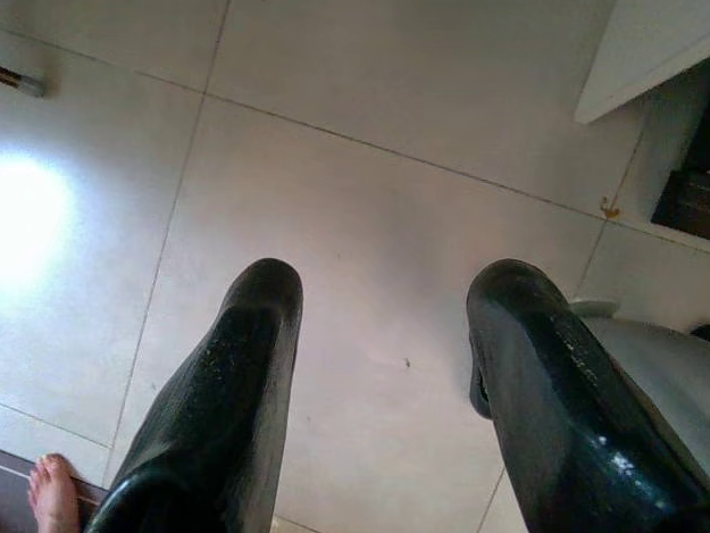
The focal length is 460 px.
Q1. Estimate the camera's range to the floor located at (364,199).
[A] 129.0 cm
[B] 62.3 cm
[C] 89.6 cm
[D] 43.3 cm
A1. B

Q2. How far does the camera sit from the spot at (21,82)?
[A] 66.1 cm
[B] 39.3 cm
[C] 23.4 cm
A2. A

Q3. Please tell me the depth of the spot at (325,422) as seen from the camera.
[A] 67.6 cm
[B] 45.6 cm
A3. A

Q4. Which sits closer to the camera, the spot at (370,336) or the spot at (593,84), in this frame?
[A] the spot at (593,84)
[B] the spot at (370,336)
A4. A

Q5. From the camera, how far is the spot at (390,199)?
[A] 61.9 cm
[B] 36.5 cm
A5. A

